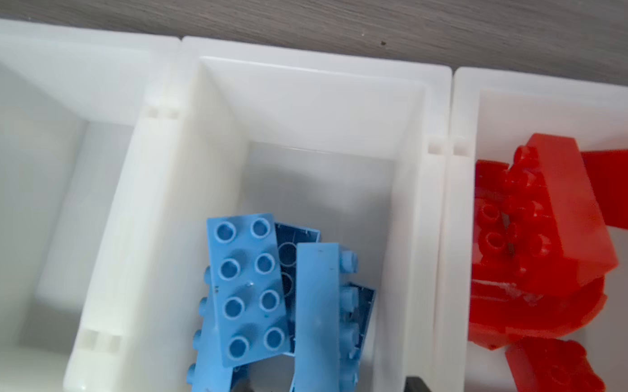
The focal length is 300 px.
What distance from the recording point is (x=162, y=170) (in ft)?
0.42

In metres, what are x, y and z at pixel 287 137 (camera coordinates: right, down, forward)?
(-0.016, -0.033, 0.194)

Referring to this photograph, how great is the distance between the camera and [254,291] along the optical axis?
0.14 m

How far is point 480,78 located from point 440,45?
4.67 inches

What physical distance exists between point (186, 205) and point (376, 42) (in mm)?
177

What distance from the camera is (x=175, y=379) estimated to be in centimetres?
14.3

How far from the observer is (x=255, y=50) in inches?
5.50

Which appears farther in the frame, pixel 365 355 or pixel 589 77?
pixel 589 77

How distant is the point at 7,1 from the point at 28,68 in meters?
0.16

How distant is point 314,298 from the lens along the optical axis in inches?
5.09

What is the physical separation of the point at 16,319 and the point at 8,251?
42mm

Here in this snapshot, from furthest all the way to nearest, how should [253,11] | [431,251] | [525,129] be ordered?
[253,11], [525,129], [431,251]

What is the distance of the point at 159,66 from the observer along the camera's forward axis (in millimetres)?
143

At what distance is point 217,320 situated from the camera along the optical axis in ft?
0.44

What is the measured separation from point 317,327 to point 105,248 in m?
0.09

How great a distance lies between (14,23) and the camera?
160mm

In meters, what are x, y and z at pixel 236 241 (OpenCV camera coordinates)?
(-0.036, 0.021, 0.145)

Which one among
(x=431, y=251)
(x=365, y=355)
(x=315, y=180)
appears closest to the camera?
(x=431, y=251)

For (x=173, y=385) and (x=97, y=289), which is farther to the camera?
(x=173, y=385)

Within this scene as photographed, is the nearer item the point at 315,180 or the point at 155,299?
the point at 155,299

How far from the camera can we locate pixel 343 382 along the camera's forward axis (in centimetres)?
12.5

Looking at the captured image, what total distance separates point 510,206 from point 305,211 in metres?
0.12

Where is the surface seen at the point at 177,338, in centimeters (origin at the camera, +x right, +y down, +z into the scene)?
(-6.4, 6.4, 14.3)
